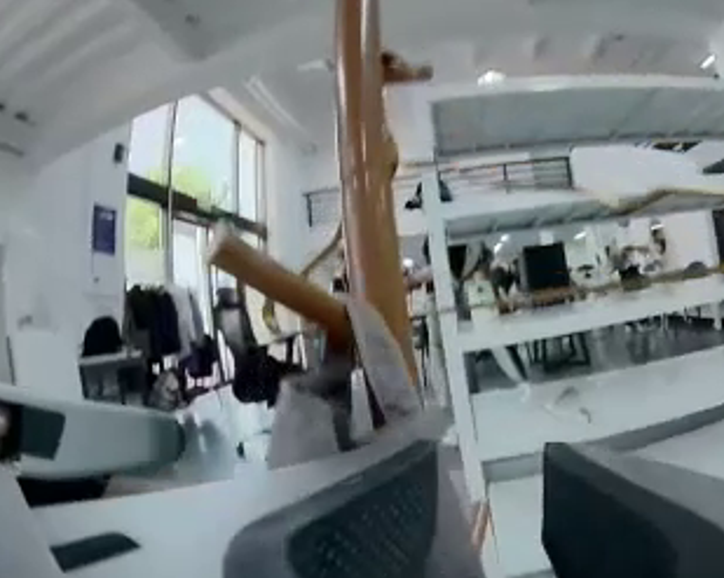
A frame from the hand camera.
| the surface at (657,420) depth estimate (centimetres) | 87.8 |
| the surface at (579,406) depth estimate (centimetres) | 118.4 |
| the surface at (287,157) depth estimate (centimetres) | 694.7 |
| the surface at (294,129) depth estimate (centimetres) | 664.9 |
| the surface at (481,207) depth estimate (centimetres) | 112.9 |
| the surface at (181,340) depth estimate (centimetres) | 416.4 |
